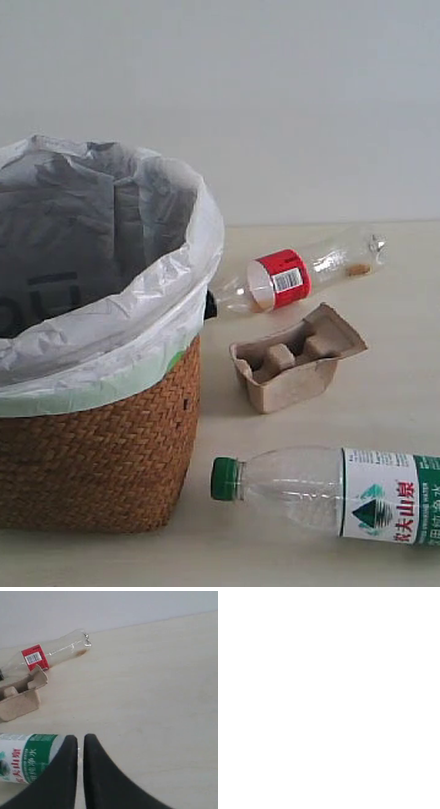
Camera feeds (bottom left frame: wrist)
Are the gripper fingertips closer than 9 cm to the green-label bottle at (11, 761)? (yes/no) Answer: No.
